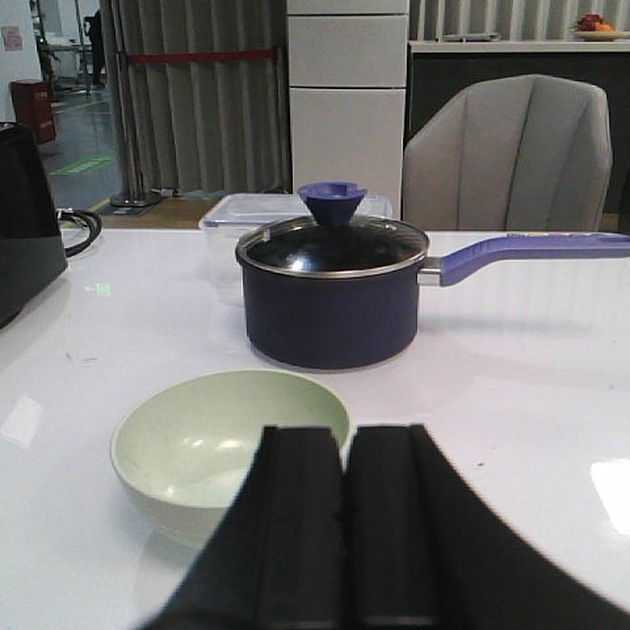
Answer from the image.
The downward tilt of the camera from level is 24 degrees.
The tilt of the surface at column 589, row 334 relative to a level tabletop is 0 degrees.
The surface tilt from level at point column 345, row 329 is 86 degrees.
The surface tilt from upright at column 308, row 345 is 5 degrees.
